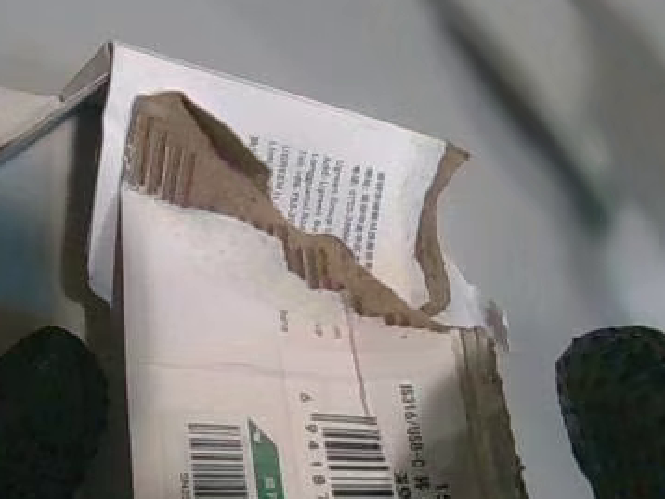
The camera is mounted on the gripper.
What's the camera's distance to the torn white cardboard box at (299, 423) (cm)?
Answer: Estimated at 10.8 centimeters.
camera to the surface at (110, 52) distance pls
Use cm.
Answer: It's about 11.0 centimeters away.
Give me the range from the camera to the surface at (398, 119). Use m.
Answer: I'd say 0.184 meters.
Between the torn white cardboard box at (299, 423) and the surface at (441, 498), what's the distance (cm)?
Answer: I'd say 2.6 centimeters.
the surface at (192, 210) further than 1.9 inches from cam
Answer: yes
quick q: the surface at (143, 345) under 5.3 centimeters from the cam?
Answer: no
